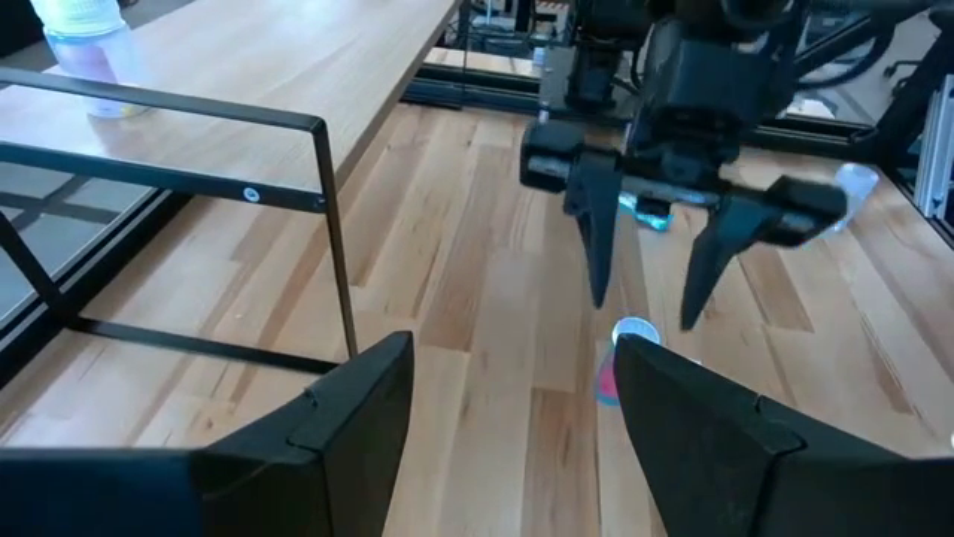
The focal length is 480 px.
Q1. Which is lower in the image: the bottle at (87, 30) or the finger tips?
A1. The finger tips

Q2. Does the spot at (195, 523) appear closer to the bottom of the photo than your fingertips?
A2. Yes

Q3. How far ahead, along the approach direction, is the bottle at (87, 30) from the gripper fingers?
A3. 16.0 centimetres

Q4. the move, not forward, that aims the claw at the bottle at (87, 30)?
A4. Left by 20.1 centimetres, then up by 8.6 centimetres

